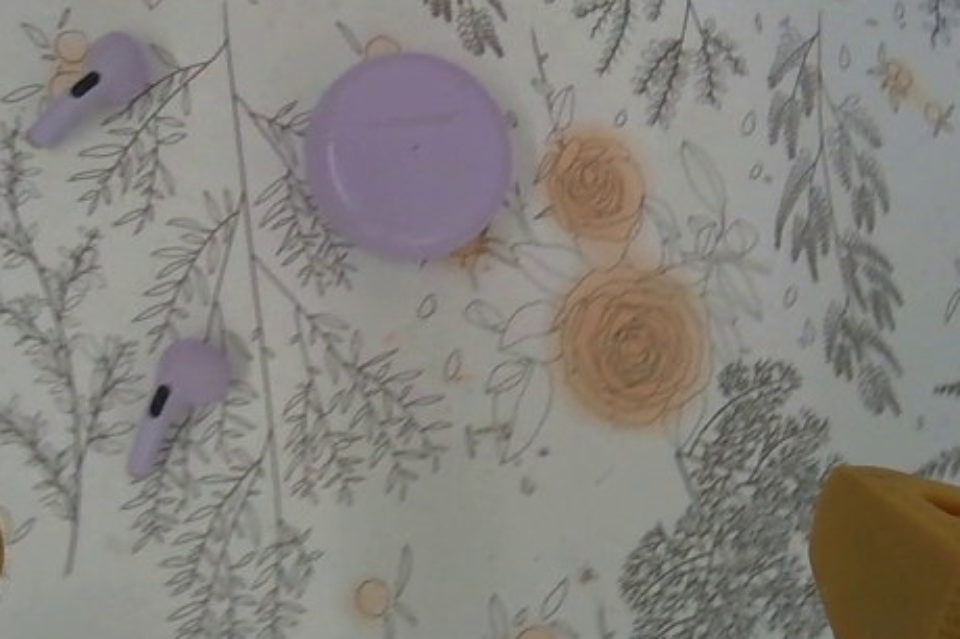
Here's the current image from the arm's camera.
**Question:** Along the gripper's pointing direction, would the lilac earbud @ column 117, row 76 lie beyond a 200 millimetres advance?
1. Yes
2. No
**Answer:** 2

**Question:** Estimate how much forward motion is left before the fingertips draw even with the round lilac charging case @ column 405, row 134.
1. 189 millimetres
2. 109 millimetres
3. 326 millimetres
4. 63 millimetres
**Answer:** 2

**Question:** Tell me if the tool tip is pointed at the lilac earbud @ column 117, row 76 with no more than 50 millimetres of miss.
1. Yes
2. No
**Answer:** 2

